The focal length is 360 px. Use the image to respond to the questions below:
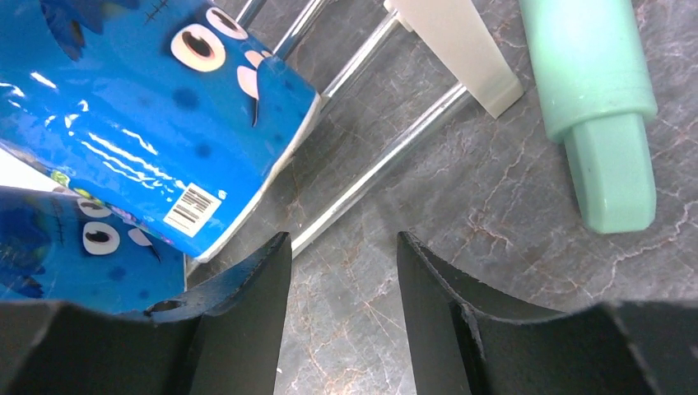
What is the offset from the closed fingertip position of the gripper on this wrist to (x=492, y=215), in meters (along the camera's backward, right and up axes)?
(-0.005, 0.064, 0.010)

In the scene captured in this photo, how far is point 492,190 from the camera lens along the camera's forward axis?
156mm

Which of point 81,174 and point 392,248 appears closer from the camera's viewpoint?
point 81,174

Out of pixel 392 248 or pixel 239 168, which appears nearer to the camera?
pixel 239 168

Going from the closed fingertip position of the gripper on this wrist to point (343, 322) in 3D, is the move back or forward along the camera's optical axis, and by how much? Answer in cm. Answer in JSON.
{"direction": "forward", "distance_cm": 4.1}

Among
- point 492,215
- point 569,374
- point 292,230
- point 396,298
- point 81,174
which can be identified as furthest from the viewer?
point 292,230

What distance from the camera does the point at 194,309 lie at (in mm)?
70

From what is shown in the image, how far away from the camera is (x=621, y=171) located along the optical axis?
110 millimetres

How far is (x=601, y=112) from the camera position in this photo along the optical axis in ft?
0.36

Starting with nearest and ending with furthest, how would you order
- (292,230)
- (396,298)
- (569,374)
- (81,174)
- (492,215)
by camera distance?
(569,374)
(81,174)
(492,215)
(396,298)
(292,230)

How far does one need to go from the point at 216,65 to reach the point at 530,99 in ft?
0.43

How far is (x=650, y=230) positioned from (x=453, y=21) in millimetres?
99

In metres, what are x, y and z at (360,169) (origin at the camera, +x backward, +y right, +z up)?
(-0.201, 0.008, 0.017)

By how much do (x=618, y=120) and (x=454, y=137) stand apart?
6.9cm

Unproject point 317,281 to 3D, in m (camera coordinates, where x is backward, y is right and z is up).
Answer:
(-0.206, -0.017, -0.048)

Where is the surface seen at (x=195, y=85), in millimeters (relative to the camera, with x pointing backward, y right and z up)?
(-131, -56, 42)

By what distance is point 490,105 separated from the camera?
148mm

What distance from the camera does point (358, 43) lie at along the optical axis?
0.22 metres

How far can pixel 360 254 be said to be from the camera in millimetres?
191

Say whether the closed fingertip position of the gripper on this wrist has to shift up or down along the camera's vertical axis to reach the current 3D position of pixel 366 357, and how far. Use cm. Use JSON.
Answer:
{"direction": "down", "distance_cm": 6.3}

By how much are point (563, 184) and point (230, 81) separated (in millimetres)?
138

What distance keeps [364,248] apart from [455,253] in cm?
5.0

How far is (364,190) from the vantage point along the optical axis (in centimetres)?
19.6

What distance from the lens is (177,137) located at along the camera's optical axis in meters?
0.13

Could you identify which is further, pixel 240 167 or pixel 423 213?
pixel 423 213

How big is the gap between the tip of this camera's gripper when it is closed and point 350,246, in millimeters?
48

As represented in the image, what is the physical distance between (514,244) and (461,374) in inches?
3.73
